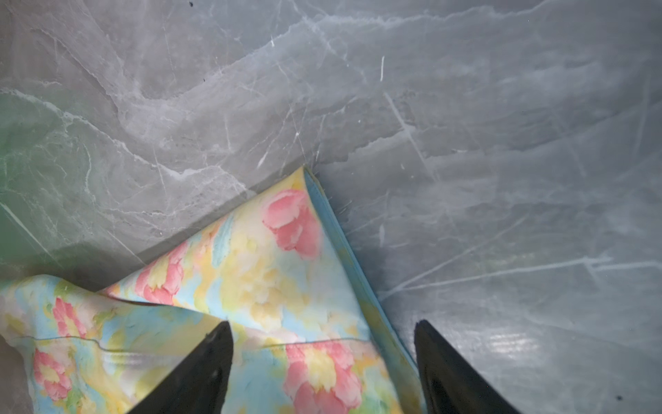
Prompt: Would you say the cloth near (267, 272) is less than 10 cm from the gripper's fingertips?
Response: yes

